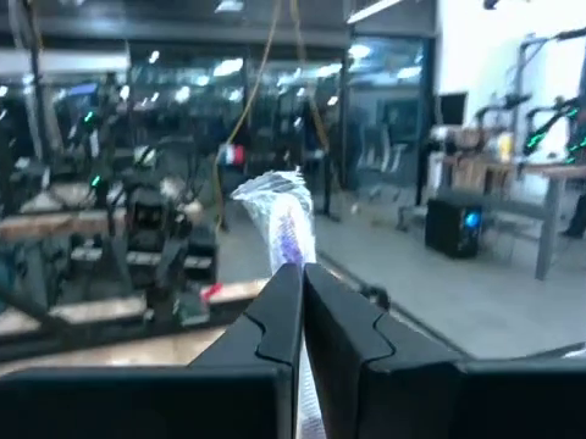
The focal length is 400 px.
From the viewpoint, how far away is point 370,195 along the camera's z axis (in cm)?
513.7

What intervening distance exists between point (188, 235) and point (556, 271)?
11.659 feet

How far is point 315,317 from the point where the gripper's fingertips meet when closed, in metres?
0.021

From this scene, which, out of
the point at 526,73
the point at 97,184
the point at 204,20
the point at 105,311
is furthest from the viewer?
the point at 204,20

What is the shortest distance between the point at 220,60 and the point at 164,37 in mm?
651

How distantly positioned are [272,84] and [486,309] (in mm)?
3299

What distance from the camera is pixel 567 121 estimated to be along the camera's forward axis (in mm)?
3219

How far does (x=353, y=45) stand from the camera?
4784 millimetres

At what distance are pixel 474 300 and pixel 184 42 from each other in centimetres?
383.6

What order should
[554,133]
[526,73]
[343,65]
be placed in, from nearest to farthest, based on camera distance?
[554,133] < [526,73] < [343,65]

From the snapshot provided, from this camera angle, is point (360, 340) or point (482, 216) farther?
point (482, 216)

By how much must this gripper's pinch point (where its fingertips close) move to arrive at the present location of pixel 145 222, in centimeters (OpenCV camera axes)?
(-20.1, -1.4, 40.9)

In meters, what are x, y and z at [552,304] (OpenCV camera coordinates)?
(1.715, 0.562, 2.716)

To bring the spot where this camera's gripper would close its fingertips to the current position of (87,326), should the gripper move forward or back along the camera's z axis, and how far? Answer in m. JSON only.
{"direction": "forward", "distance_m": 0.548}

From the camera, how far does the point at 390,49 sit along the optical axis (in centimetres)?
487.9

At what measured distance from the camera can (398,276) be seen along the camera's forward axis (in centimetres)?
317.8

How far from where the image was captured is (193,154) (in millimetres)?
4475

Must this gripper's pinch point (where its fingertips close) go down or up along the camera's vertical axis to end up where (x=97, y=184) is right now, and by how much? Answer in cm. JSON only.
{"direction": "up", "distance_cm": 17.1}

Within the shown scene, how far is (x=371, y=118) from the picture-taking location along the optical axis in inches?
197.22

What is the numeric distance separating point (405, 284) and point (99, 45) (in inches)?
154.31

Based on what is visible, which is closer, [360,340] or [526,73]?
[360,340]

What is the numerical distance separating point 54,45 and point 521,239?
5031 millimetres

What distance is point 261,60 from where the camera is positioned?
4.567m

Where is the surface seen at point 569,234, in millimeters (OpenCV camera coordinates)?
(2328, 129, 3461)

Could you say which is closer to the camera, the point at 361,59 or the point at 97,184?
the point at 97,184

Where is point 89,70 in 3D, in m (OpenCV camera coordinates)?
(-2.199, -1.617, 4.138)

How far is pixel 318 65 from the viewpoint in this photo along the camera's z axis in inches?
186.54
